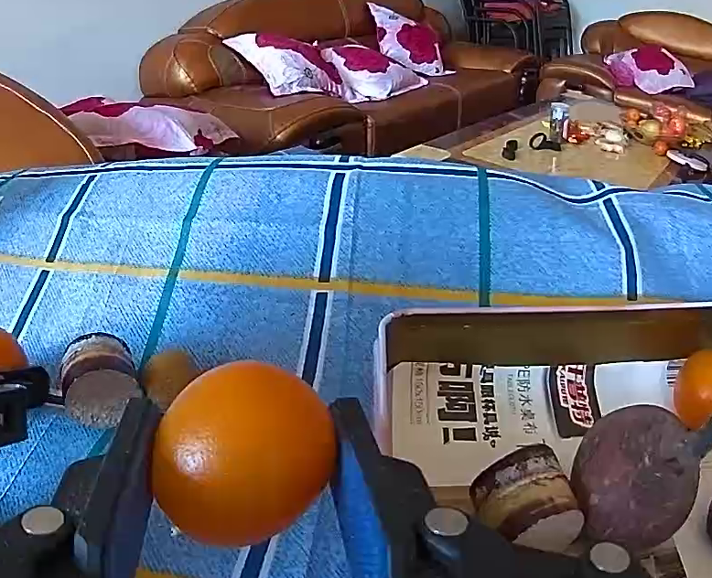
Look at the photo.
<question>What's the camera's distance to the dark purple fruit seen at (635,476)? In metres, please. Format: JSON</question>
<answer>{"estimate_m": 0.152}</answer>
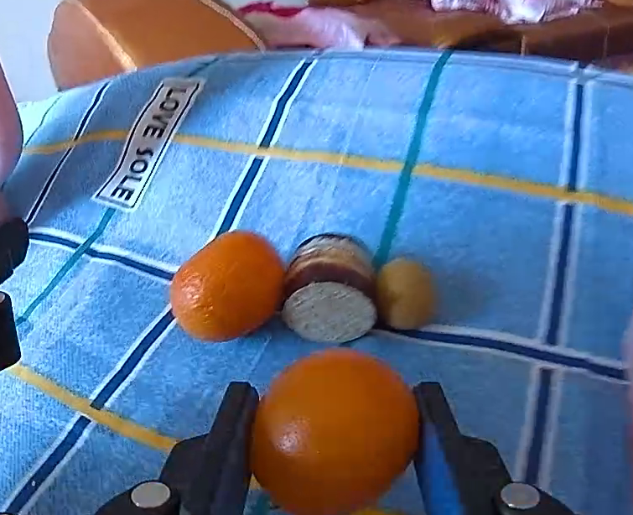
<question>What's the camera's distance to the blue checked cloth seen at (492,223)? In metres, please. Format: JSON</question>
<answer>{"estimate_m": 0.218}</answer>
